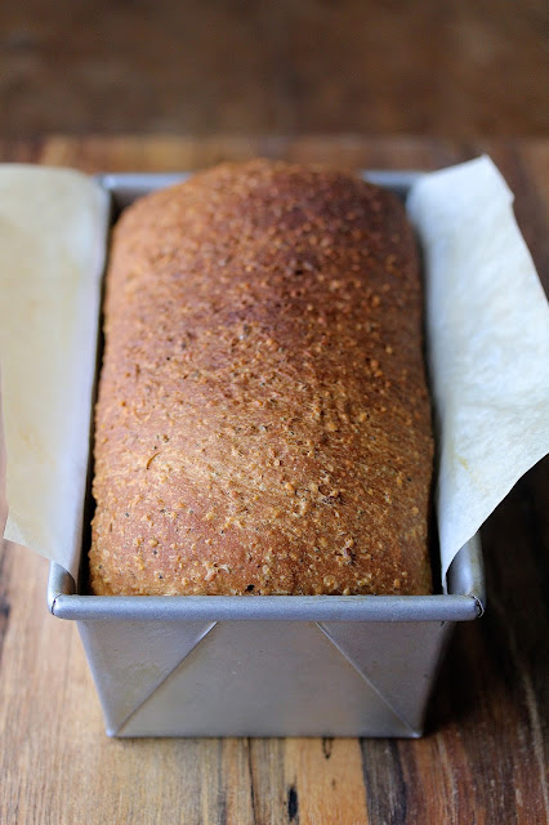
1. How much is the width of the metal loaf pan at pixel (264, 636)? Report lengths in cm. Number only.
12.0
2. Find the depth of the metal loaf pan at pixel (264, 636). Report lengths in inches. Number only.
18.1
